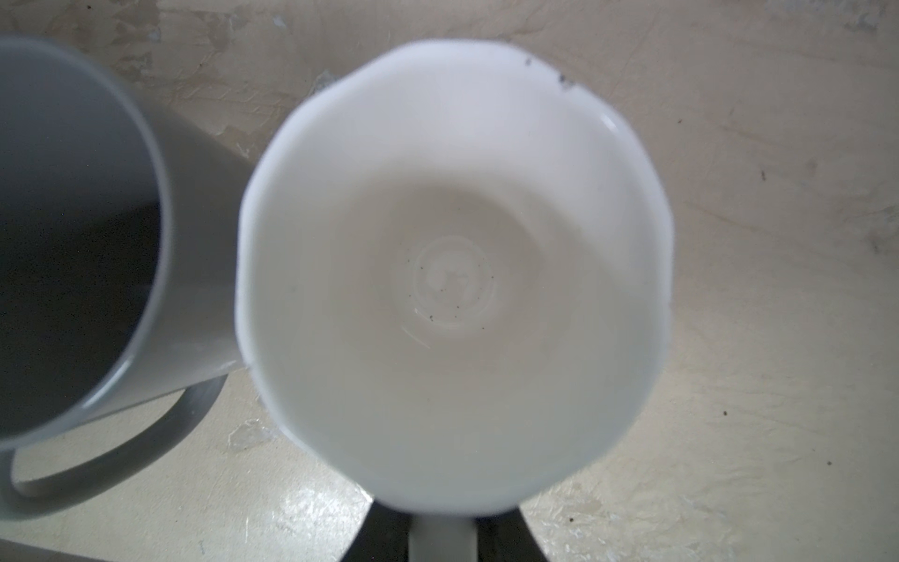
[request] Which side of the black mug at column 148, row 350 would you tap to send it toward the middle of the picture, right or left?
[a] right
[b] left
[reply] b
[request] Because of the handle at column 73, row 484, which side of the frame is the risky lane, left or right?
[a] right
[b] left
[reply] b
[request] In pixel coordinates with the origin at the top-left and y increasing downward, which has the smaller y value: the black mug at column 148, row 350 or the handle at column 73, row 484?
[a] the handle
[b] the black mug
[reply] b
[request] In a depth map where nearer surfaces are rendered brighter, which of the handle at column 73, row 484 or the black mug at column 148, row 350 would appear darker?
[a] the handle
[b] the black mug
[reply] a
